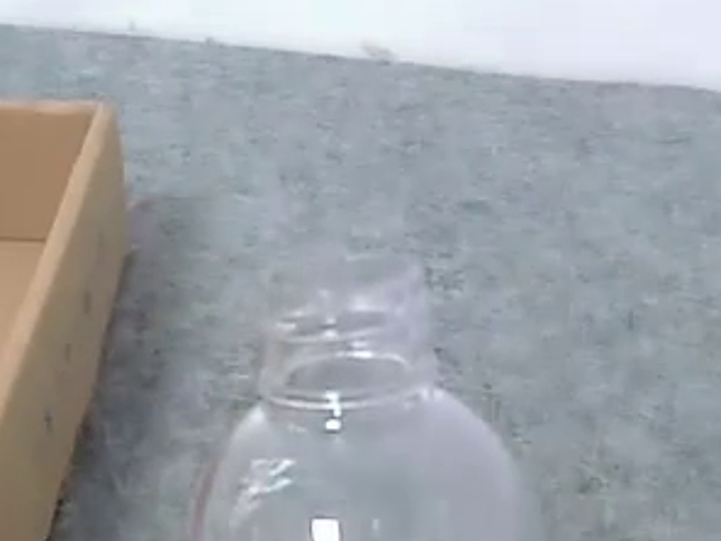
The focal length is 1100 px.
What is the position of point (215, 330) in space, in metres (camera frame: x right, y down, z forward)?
(-0.045, 0.018, 0.338)

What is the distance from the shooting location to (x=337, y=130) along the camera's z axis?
43.0 centimetres

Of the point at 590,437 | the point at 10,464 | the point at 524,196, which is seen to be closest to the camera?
the point at 10,464

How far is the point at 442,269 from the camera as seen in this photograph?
0.37 metres

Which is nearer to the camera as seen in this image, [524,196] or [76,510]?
[76,510]

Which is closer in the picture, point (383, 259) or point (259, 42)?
point (383, 259)

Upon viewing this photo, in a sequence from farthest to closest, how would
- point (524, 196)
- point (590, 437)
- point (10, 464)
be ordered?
point (524, 196) → point (590, 437) → point (10, 464)

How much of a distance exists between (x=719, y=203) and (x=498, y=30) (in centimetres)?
12.2

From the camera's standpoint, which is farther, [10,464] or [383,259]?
[383,259]

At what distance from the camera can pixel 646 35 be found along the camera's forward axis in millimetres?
460

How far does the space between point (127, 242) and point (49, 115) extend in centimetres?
4.8

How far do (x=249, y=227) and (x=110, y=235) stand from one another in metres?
0.06

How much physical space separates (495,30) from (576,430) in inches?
8.31

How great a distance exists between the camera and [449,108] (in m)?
0.45

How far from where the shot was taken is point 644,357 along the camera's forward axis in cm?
33.6

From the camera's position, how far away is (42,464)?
0.861 feet

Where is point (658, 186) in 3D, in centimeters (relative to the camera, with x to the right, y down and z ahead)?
(11.0, -3.1, 41.0)

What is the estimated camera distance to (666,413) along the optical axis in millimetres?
318

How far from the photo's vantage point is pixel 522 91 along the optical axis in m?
0.46

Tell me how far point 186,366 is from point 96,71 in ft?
0.59

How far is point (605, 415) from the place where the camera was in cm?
31.6

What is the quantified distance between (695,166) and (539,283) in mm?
99

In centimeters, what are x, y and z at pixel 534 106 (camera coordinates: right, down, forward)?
(7.0, -6.6, 45.1)
